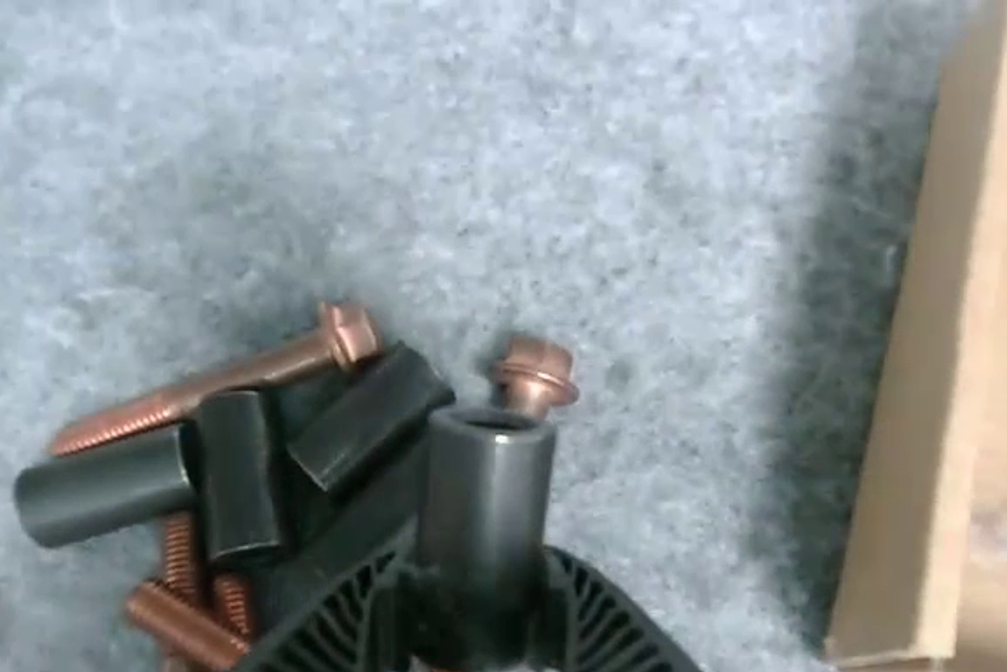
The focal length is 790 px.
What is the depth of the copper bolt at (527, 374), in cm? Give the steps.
True size ≈ 1.8 cm
Edge pixels: (498, 365), (579, 392)
Size in the image = sqrt((579 - 498)^2 + (392 - 365)^2) = 85 px
Distance from the camera = focal length * true size / size in the image = 790 * 1.8 / 85 = 16.7 cm
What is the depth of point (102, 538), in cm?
16.6
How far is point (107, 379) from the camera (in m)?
0.176
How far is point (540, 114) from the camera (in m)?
0.198
